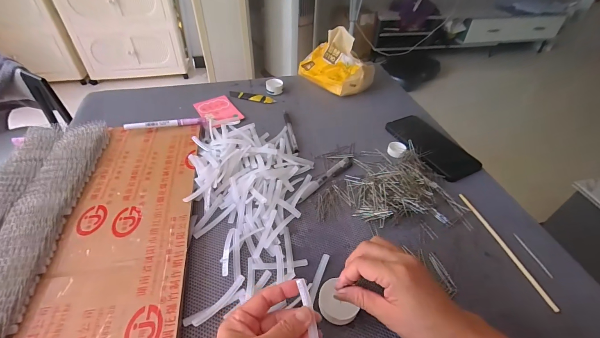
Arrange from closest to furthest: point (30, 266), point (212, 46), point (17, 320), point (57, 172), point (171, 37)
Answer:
point (17, 320), point (30, 266), point (57, 172), point (171, 37), point (212, 46)

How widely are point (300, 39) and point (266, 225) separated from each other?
1876 mm

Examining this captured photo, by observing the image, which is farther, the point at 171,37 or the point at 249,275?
the point at 171,37

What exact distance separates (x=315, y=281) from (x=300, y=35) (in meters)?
1.946

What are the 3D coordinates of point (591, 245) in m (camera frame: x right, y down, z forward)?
(1.005, 0.265, 0.981)

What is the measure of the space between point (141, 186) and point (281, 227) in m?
0.214

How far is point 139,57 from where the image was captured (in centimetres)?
206.4

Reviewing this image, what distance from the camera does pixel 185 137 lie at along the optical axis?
1.604 ft

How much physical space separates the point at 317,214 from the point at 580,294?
31.4 centimetres

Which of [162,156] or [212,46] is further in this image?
[212,46]

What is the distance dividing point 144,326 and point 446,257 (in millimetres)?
348

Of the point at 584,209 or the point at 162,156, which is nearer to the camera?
the point at 162,156

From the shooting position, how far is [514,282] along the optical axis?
0.342 metres

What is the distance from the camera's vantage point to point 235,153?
450mm

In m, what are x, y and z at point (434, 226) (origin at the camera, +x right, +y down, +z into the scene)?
(0.183, 0.078, 0.388)

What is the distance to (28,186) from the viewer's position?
39.3cm

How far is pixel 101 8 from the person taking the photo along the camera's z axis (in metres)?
1.813

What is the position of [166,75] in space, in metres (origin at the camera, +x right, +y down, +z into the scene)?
(-1.012, -0.711, 2.160)

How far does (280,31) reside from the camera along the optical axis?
2.006 metres

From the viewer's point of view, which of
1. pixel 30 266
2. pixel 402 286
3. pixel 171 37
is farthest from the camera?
pixel 171 37

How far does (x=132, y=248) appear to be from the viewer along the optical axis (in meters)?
0.340

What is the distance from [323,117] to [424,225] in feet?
0.912

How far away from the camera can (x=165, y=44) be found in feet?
6.614
